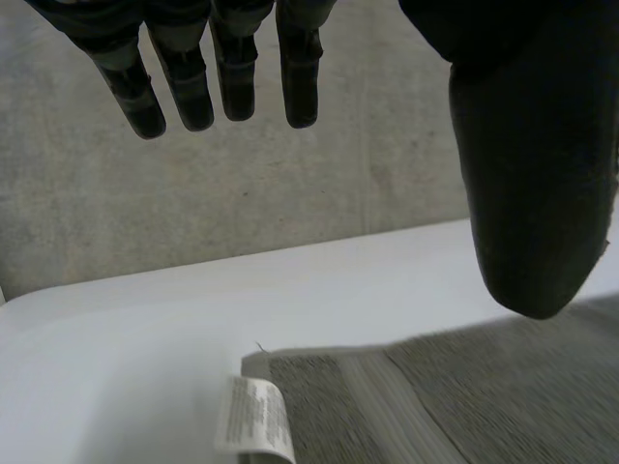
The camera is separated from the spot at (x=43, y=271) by 549 mm.
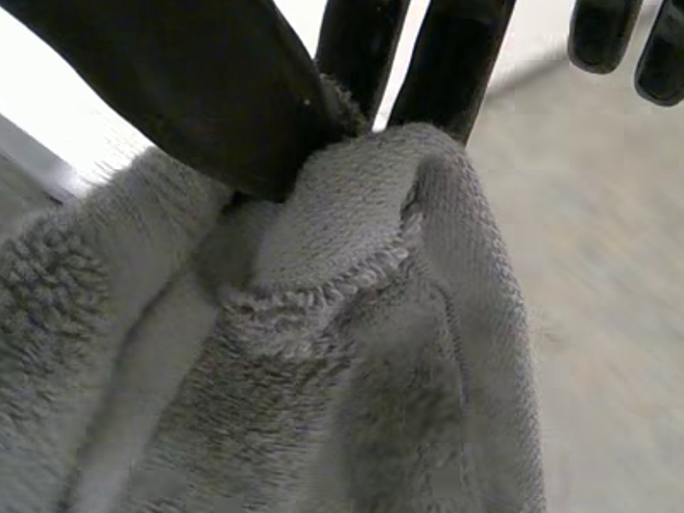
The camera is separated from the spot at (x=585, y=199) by 722 mm.
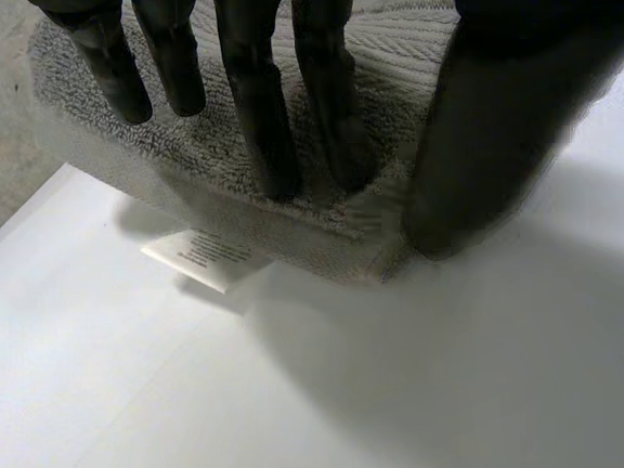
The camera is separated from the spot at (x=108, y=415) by 144 mm.
